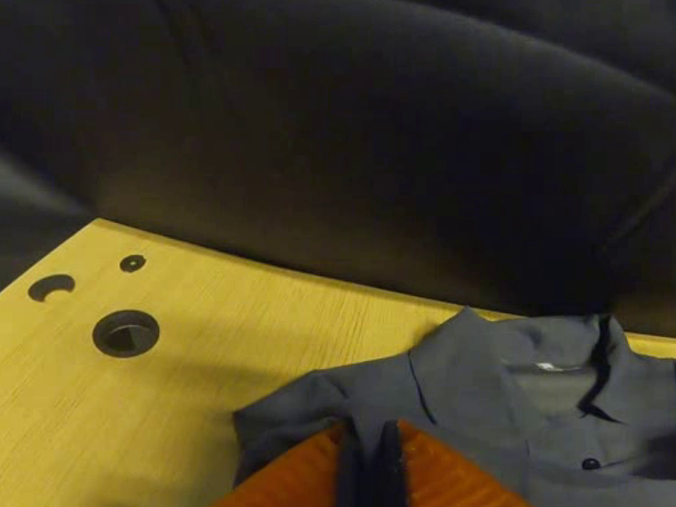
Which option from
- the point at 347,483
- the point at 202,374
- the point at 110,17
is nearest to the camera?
the point at 347,483

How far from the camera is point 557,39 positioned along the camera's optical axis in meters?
0.158

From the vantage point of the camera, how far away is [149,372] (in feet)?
0.815

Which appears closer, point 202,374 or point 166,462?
point 166,462

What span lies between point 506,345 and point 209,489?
0.235m

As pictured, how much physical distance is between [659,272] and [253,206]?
1.029ft

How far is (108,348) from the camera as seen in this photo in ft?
0.846

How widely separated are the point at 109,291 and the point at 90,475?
17.6 centimetres

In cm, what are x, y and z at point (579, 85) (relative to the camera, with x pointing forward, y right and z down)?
(17.3, 12.0, -9.5)

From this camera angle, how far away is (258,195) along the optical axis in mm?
289

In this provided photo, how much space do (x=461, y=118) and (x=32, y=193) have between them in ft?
1.333

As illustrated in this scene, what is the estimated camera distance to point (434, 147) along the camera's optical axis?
0.227m

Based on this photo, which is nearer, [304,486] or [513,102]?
[304,486]

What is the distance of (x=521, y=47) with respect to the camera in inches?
6.54

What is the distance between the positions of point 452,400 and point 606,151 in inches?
7.56

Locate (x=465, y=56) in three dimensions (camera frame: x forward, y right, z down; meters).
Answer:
(0.178, 0.060, -0.108)

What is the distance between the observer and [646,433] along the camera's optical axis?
0.239 meters

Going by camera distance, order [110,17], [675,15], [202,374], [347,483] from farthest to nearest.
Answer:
1. [202,374]
2. [110,17]
3. [675,15]
4. [347,483]

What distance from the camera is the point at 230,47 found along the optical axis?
0.198m

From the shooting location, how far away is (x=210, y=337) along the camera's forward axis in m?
0.286

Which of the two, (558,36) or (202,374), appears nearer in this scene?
(558,36)

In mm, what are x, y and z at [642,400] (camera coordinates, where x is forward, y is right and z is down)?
(264, 245, 141)

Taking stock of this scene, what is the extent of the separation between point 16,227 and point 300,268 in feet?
1.036
